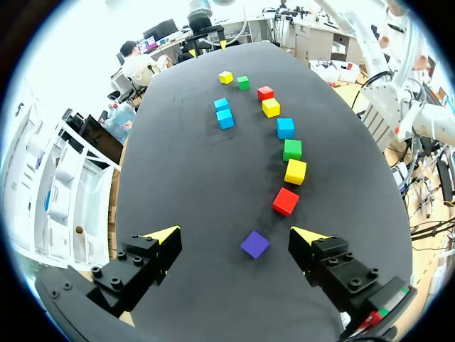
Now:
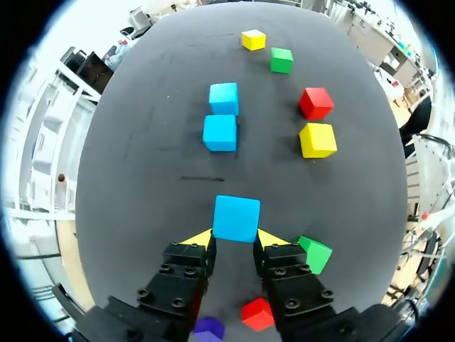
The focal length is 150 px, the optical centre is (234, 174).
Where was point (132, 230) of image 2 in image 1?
[181, 185]
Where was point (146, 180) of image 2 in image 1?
[188, 154]
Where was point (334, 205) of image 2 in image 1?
[295, 130]
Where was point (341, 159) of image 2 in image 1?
[290, 112]
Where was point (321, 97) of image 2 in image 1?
[266, 89]
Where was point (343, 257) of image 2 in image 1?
[320, 154]
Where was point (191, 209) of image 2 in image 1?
[220, 155]
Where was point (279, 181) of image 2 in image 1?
[259, 129]
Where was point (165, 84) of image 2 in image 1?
[184, 111]
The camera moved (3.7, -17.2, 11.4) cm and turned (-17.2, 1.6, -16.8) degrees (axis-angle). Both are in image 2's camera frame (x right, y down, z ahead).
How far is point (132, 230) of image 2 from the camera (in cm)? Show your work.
Same point in image 1: (181, 185)
Lens distortion: too large to triangulate
Estimated depth ≈ 16.2 cm
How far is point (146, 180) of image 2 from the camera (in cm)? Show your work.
Same point in image 1: (188, 154)
Lens distortion: too large to triangulate
Estimated depth ≈ 17.3 cm
